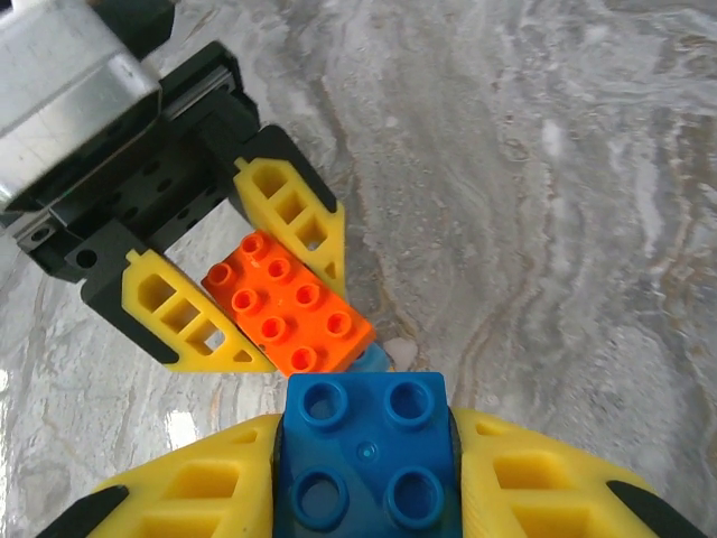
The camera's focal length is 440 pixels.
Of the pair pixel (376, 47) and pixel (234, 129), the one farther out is pixel (376, 47).
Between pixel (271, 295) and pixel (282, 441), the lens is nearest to pixel (282, 441).
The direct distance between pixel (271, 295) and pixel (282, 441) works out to 82 millimeters.
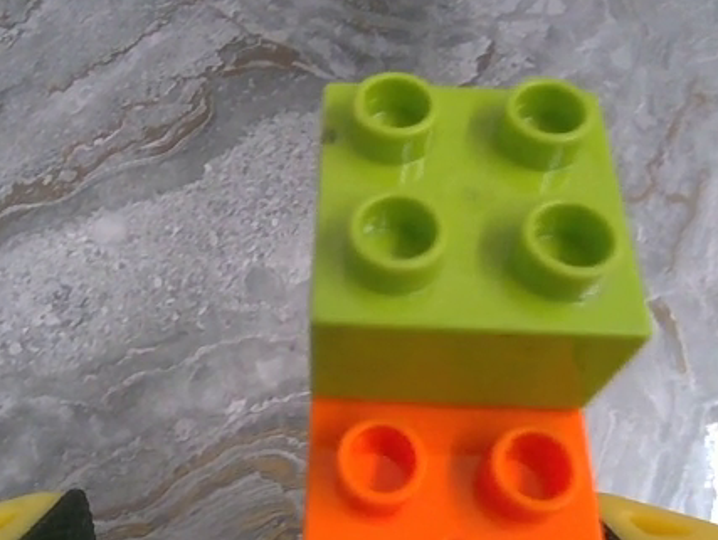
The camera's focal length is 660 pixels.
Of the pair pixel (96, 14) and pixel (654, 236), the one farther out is pixel (96, 14).
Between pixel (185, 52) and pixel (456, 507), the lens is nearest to pixel (456, 507).
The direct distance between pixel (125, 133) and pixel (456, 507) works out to 204 millimeters.
